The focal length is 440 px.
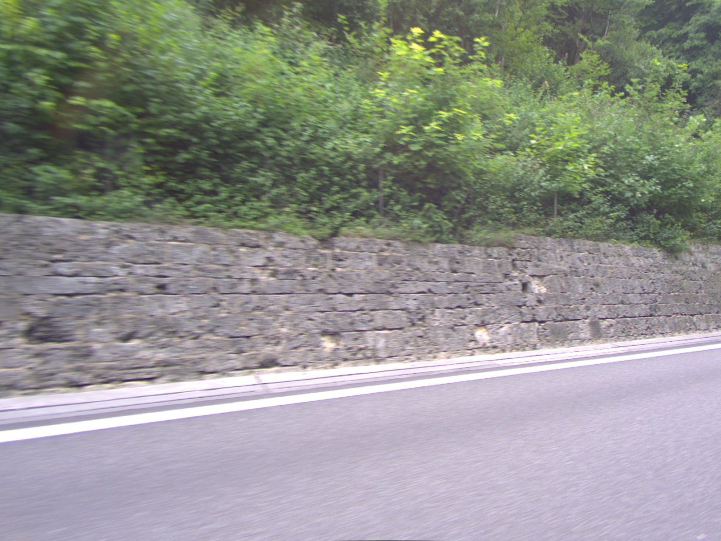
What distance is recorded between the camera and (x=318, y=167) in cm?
753

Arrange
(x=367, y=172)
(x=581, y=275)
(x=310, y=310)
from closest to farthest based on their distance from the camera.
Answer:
1. (x=310, y=310)
2. (x=367, y=172)
3. (x=581, y=275)

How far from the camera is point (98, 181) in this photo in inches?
248

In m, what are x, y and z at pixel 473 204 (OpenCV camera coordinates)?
(2.34, -1.30, 9.05)

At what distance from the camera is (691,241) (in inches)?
509

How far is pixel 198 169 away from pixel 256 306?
129 inches

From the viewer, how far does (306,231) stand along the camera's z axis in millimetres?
7188

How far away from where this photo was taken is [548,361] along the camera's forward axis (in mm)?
7664

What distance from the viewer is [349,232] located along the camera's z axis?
25.0ft

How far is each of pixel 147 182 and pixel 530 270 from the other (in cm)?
726

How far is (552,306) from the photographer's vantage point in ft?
30.4

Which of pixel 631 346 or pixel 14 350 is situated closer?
pixel 14 350

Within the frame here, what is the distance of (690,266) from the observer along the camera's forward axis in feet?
41.1

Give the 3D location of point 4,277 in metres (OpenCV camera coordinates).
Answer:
(-3.97, 0.08, 5.27)

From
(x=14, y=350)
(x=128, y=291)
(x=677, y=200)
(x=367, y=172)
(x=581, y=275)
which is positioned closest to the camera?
(x=14, y=350)

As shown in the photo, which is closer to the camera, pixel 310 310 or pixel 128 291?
pixel 128 291

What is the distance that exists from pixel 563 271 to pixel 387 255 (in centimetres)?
459

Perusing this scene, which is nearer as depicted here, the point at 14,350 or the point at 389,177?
the point at 14,350

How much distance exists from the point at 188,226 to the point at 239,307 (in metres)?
1.28

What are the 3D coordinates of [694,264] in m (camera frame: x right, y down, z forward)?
(10.04, -0.17, 12.68)

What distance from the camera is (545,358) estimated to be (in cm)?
798

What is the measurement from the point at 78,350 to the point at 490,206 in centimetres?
720

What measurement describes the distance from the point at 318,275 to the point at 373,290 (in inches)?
38.2
